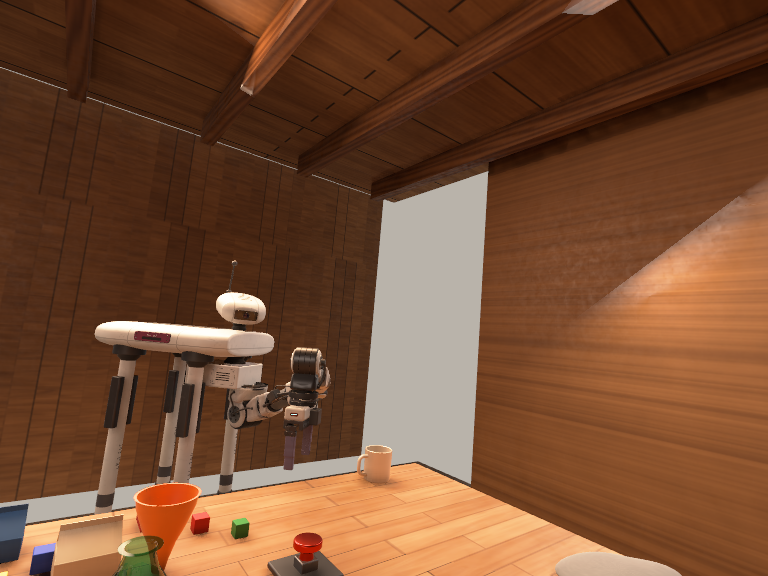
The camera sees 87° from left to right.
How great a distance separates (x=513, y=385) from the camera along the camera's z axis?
3.037 metres

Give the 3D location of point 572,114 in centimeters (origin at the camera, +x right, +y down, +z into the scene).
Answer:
(117.9, -108.5, 252.6)

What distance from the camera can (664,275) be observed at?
2.356 m

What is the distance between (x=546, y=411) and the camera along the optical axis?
9.203ft

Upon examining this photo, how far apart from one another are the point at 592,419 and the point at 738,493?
0.735m

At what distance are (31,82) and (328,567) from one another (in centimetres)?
394.6

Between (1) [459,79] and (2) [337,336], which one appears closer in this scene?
(1) [459,79]

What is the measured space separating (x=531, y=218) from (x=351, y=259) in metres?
2.181

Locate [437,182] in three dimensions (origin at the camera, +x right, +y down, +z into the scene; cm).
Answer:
(54.2, -106.9, 409.1)

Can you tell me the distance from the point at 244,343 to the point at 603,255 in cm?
231.7

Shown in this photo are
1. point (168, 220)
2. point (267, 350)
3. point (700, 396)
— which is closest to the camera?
point (267, 350)

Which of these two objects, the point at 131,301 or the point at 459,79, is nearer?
the point at 459,79

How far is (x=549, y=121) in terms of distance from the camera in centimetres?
265.0

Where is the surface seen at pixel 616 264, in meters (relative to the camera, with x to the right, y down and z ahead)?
(1.483, -0.150, 2.576)

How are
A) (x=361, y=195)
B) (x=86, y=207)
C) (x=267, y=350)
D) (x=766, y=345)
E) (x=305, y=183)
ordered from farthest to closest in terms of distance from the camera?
(x=361, y=195), (x=305, y=183), (x=86, y=207), (x=766, y=345), (x=267, y=350)

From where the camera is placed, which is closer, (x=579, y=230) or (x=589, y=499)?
(x=589, y=499)

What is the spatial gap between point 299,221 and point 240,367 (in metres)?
3.049

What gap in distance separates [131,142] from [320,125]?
1.634m

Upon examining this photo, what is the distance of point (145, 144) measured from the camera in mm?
3444

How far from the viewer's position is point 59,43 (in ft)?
8.035

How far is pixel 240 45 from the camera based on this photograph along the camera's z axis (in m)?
2.332

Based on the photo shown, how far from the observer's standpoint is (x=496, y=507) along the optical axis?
1175 millimetres

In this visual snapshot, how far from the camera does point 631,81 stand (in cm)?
226.7
